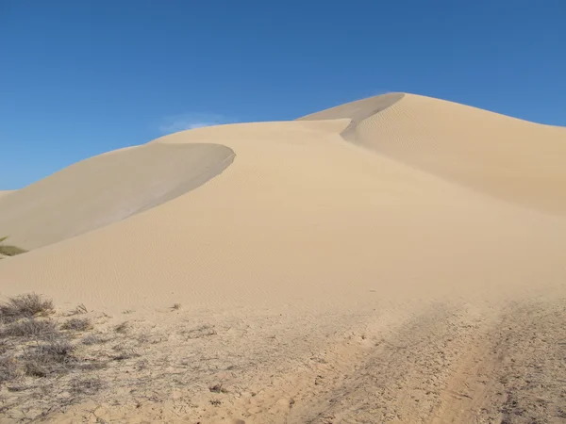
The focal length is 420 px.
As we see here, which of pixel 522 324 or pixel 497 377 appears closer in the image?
pixel 497 377

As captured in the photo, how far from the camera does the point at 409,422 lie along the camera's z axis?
11.2ft

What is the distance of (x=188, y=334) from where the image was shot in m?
5.50

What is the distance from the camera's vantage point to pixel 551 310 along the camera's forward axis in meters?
6.04

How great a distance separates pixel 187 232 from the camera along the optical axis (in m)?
10.5

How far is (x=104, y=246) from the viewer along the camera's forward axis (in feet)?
32.3

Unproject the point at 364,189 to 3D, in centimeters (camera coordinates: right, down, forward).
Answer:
(286, -78, 1484)

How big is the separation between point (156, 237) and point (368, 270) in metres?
5.07

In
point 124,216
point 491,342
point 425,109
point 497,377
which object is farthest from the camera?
point 425,109

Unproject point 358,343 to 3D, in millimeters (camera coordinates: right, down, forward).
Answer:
(922, 1598, 5145)

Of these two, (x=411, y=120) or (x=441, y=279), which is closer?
(x=441, y=279)

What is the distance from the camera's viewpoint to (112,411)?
3.39 meters

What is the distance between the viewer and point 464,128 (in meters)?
27.8

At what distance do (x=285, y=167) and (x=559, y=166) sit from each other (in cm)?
1632

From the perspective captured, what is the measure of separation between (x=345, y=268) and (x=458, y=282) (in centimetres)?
218

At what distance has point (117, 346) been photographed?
5000mm

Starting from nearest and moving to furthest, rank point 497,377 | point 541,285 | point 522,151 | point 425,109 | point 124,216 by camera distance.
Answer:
point 497,377 < point 541,285 < point 124,216 < point 522,151 < point 425,109

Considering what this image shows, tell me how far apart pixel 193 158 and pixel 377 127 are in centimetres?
1356

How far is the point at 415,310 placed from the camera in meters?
6.51

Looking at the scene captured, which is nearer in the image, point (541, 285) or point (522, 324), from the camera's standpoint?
point (522, 324)

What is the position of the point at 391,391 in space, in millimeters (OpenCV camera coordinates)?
(994, 1639, 3865)

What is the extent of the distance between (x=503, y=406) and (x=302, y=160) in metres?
14.3

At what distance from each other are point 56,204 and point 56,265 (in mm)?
12298
